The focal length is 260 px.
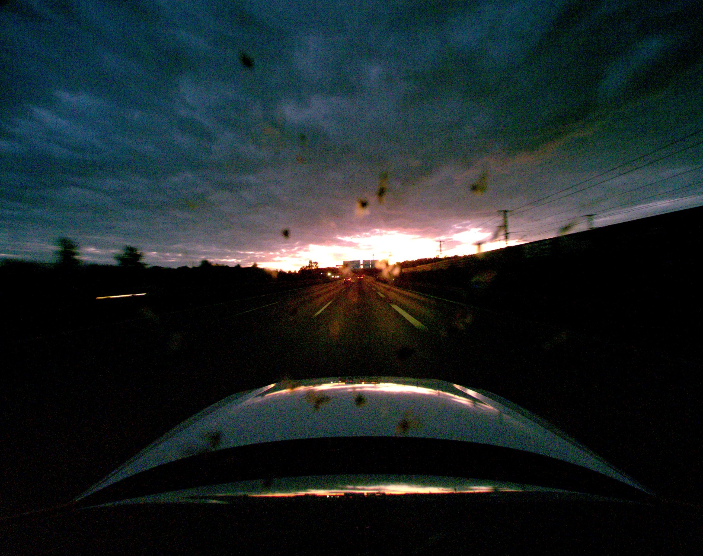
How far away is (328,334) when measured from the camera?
7.02 m

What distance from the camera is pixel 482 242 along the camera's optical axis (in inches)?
579

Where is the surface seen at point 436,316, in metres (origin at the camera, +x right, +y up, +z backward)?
(3.02, -1.46, -9.87)

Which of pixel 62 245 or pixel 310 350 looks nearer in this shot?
pixel 310 350

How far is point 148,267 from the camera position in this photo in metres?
51.7

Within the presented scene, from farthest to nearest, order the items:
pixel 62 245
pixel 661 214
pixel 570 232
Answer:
pixel 62 245
pixel 570 232
pixel 661 214

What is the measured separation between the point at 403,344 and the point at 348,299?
1233 cm

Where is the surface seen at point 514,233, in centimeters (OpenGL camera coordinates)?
(3274, 881, -5443)

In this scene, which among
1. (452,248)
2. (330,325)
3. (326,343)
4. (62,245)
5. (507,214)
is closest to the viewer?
(326,343)

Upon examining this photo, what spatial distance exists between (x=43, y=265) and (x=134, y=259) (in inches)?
492

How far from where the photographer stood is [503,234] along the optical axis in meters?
54.1

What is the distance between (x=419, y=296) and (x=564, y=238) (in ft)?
62.5

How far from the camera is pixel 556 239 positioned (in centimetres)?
2833

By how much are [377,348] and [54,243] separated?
2061 inches

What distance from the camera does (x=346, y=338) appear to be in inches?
254

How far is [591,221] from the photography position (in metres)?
61.6

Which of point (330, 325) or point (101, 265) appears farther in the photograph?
point (101, 265)

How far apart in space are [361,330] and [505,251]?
3795 centimetres

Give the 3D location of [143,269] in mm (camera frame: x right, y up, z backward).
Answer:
(-36287, 1238, -44814)

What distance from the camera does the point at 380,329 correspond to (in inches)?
293

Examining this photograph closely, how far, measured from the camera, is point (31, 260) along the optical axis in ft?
106

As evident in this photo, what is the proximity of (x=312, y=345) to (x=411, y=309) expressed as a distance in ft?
22.7

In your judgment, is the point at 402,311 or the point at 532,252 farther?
the point at 532,252
